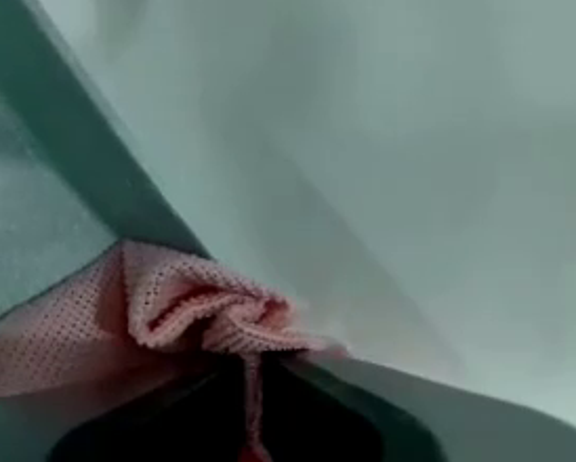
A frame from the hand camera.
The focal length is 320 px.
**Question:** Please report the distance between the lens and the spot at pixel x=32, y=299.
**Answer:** 10.8 cm

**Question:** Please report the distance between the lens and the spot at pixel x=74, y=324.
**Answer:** 10.7 cm

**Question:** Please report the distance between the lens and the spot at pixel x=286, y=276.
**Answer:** 12.1 cm

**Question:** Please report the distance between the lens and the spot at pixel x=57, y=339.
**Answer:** 10.5 cm

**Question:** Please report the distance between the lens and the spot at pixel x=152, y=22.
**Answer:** 10.0 cm

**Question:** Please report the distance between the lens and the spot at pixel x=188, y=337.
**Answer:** 10.9 cm

